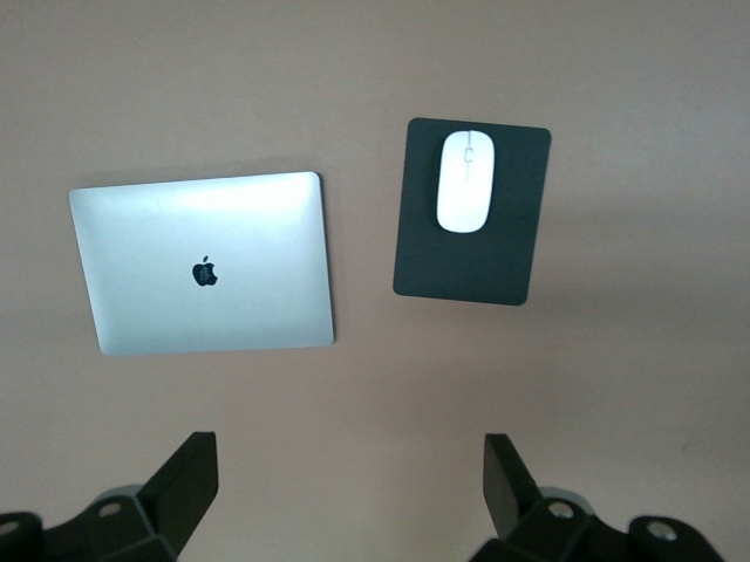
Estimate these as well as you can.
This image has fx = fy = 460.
Give me the fingertip distance to the silver laptop. I need it in meters. Answer in JSON. Answer: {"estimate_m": 0.449}
Would the hand remain short of the mouse following a 0.2 metres forward move along its axis? Answer in JSON. Answer: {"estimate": true}
Which way is the mouse, left or right of the gripper jaws? Answer in JSON. Answer: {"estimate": "right"}
